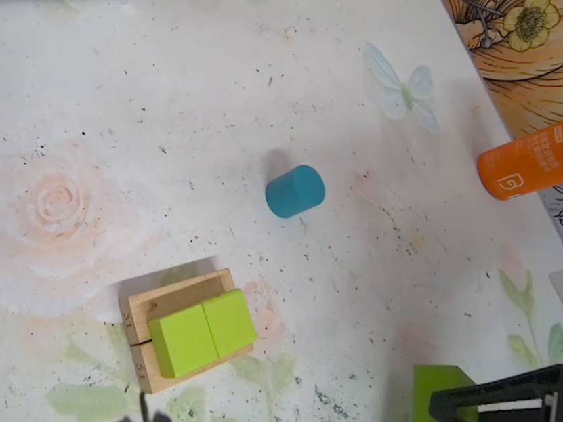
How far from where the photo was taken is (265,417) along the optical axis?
305 millimetres

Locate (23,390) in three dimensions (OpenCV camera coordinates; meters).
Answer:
(-0.130, 0.087, 0.211)

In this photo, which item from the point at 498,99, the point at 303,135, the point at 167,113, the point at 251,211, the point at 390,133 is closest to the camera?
the point at 167,113

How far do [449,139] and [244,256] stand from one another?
31.8cm

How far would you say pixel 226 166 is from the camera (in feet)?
1.126

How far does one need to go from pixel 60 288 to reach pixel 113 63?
0.507 ft

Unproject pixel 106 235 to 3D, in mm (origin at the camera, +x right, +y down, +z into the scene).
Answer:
(-107, 14, 264)

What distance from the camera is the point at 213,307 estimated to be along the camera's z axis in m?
0.267

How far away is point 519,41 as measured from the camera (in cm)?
71.0

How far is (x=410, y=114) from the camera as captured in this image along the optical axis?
526 millimetres

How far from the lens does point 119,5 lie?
320mm

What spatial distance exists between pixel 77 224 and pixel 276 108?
0.205 meters

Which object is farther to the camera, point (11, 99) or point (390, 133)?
point (390, 133)

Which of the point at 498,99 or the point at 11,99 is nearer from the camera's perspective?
the point at 11,99

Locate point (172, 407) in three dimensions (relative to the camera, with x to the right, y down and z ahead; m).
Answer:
(-0.064, 0.107, 0.264)

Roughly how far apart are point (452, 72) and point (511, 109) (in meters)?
0.162

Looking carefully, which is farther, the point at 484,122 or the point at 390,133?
the point at 484,122

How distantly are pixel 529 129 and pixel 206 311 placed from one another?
60.7 cm

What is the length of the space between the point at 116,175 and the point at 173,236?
5.3cm

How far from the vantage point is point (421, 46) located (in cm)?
59.0

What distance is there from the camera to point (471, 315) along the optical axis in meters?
0.483

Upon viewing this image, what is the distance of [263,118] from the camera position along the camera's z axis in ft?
1.260

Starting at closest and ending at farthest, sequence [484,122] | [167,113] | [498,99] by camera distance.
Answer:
[167,113] → [484,122] → [498,99]
